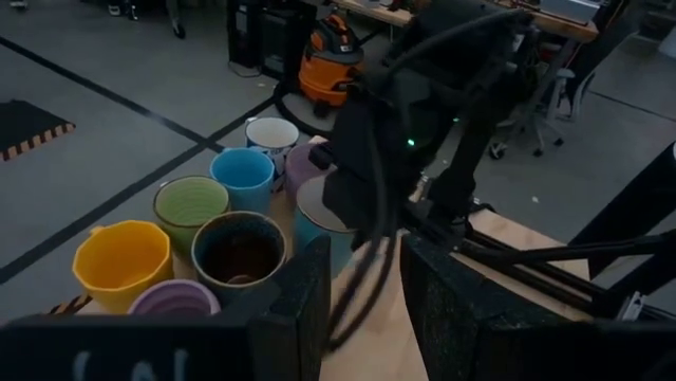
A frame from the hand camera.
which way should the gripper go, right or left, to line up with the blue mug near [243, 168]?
left
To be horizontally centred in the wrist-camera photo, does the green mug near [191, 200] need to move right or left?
right
